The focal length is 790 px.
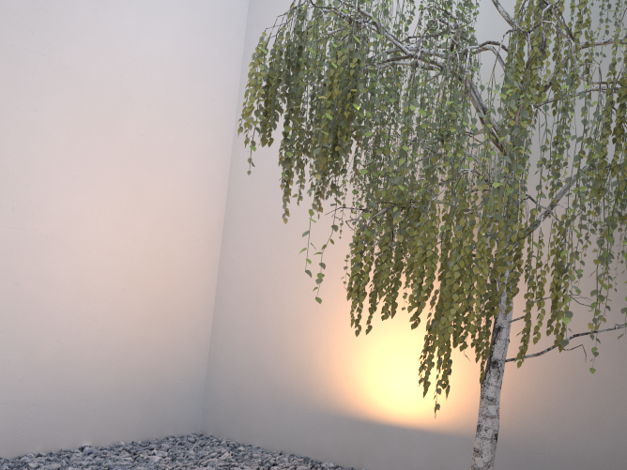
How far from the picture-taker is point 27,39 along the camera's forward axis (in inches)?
177

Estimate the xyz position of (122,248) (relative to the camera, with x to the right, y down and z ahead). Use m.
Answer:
(-1.04, 0.09, 4.91)

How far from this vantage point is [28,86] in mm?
4495

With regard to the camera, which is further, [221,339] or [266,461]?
[221,339]

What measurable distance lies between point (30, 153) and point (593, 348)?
117 inches

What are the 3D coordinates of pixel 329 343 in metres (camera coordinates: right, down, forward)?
(0.10, 0.64, 4.76)

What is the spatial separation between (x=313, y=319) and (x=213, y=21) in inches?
77.0

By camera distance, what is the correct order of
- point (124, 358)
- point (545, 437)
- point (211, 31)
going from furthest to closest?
point (211, 31) → point (124, 358) → point (545, 437)

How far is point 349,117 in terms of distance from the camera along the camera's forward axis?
285cm

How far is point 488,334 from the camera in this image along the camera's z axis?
2611 millimetres

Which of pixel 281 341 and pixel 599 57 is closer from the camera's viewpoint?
pixel 599 57

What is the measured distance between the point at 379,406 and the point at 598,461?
1344 millimetres

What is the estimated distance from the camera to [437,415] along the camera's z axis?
4217 millimetres

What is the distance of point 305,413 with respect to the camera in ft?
15.8

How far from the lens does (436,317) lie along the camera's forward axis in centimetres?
262

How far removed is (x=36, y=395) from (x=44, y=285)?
0.57 meters

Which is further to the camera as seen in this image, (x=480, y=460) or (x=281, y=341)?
(x=281, y=341)

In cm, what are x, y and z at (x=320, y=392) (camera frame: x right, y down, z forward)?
(5, 93, 476)

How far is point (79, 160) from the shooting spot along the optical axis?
4702 millimetres

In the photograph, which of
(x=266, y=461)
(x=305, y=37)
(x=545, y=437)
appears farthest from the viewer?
(x=266, y=461)

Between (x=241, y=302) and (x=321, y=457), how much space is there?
3.78 feet

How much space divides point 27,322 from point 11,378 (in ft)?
0.96

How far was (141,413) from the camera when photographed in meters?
5.02
